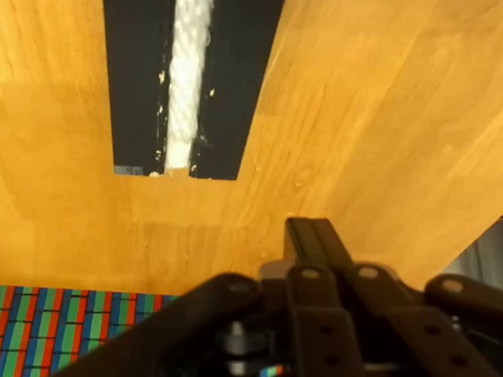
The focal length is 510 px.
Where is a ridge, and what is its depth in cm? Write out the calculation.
Location: (193, 30)
Edge pixels: (171, 56), (205, 59)
Apparent size = √((205 - 171)² + (59 - 56)²) = 34 px
True size ≈ 1.4 cm
Depth = focal length · true size / apparent size = 510 · 1.4 / 34 = 21.0 cm
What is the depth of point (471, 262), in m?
1.026
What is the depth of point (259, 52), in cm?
21.0
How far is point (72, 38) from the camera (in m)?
0.274
